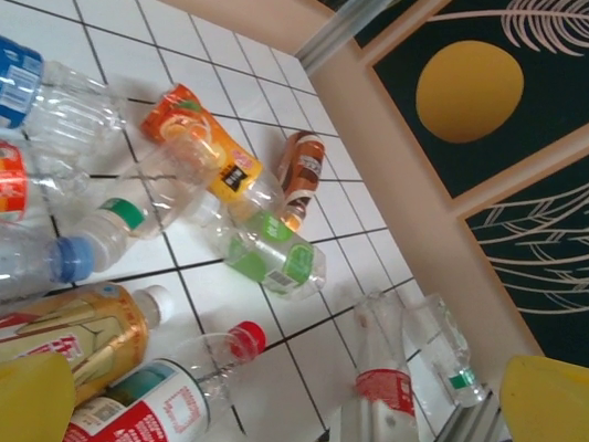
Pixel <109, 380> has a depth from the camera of 26.1 cm.
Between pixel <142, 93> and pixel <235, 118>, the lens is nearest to pixel <142, 93>.
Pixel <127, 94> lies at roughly 47.0 cm from the camera.
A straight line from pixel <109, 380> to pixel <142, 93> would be 33.7 cm long.
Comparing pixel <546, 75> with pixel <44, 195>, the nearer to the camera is pixel <44, 195>.
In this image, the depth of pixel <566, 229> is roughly 70.9 cm.
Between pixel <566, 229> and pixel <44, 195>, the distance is 73.7 cm.
